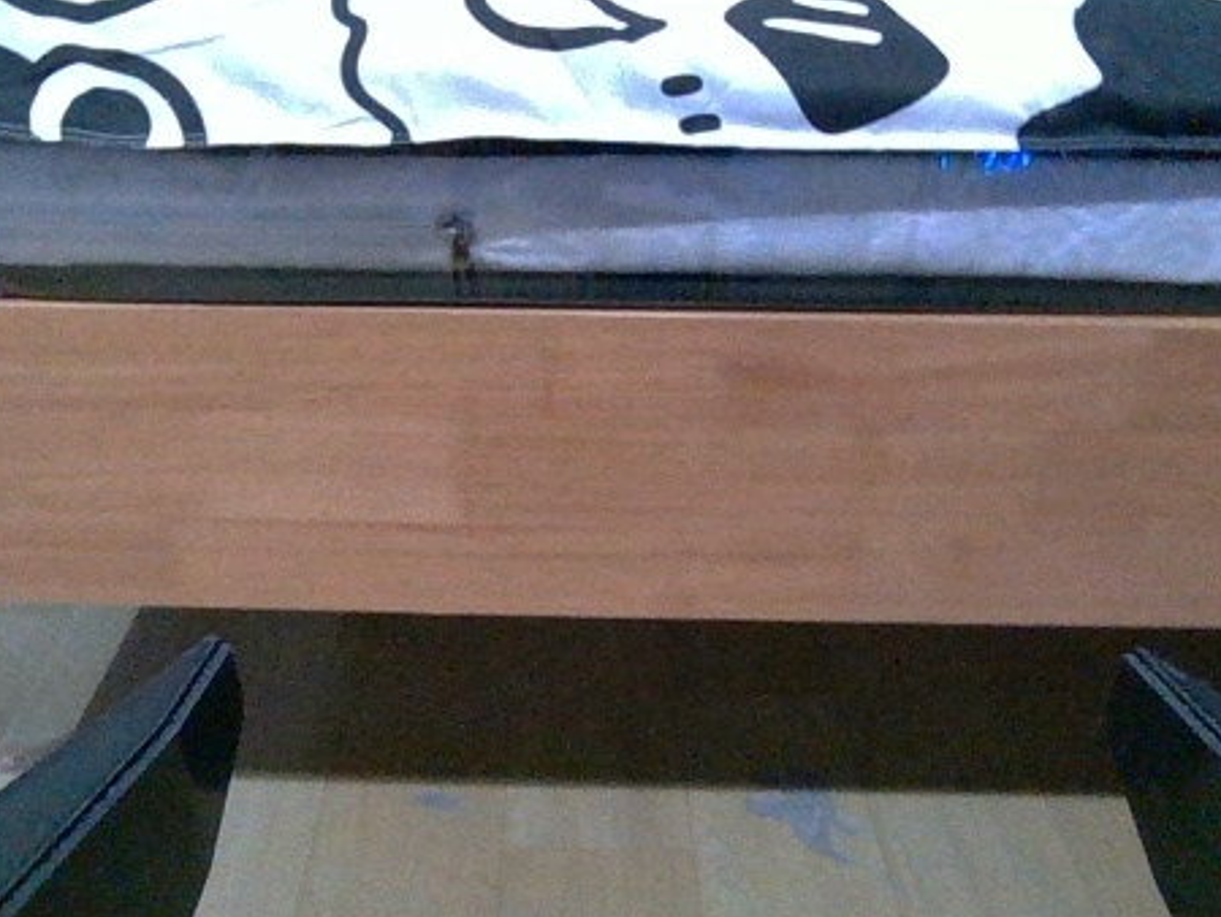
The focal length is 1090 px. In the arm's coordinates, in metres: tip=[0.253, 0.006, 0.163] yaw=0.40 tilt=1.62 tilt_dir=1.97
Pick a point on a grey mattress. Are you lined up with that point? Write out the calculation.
Grey mattress: pixel (790, 231)
Spot straight below the gripper: below the picture
Gap right in the picture ≈ 0.076 m
Gap up in the picture ≈ 0.322 m
Picture right, in the arm's axes = (cos(yaw), sin(yaw)) = (cos(0.40), sin(0.40)) = (0.921, 0.389)
Picture up, in the arm's axes = (-sin(yaw), cos(yaw)) = (-0.389, 0.921)
Move = gap right × picture right + gap up × picture up = 0.076 × (0.921, 0.389) + 0.322 × (-0.389, 0.921) = (-0.055, 0.326) m
Goal = tip + move = (0.253, 0.006) + (-0.055, 0.326) = (0.198, 0.332) m
Length of the move = √((-0.055)² + 0.326²) = 0.331 m
Lined up (within 0.02 m)? 0.331 ≥ 0.02, so no
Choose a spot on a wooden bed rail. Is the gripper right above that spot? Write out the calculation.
Wooden bed rail: pixel (573, 459)
Spot straight below the gripper: below the picture
Gap right in the picture ≈ -0.002 m
Gap up in the picture ≈ 0.326 m
Picture right, in the arm's axes = (cos(yaw), sin(yaw)) = (cos(0.40), sin(0.40)) = (0.921, 0.389)
Picture up, in the arm's axes = (-sin(yaw), cos(yaw)) = (-0.389, 0.921)
Move = gap right × picture right + gap up × picture up = -0.002 × (0.921, 0.389) + 0.326 × (-0.389, 0.921) = (-0.129, 0.299) m
Goal = tip + move = (0.253, 0.006) + (-0.129, 0.299) = (0.124, 0.305) m
Length of the move = √((-0.129)² + 0.299²) = 0.326 m
Lined up (within 0.02 m)? 0.326 ≥ 0.02, so no
